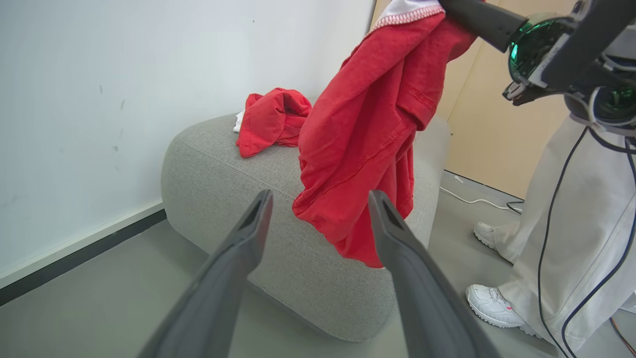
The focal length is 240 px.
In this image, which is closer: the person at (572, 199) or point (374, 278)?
Point (374, 278).
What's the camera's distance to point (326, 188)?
Approx. 26.0 centimetres.
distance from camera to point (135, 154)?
Approx. 55.8 centimetres.
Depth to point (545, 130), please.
Approx. 118.1 centimetres.
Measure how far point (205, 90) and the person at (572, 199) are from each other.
Approx. 92.8 centimetres.
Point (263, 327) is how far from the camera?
Approx. 52.7 centimetres.
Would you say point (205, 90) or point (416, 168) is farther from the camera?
Point (205, 90).
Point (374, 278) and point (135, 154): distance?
Approx. 60.0 centimetres.
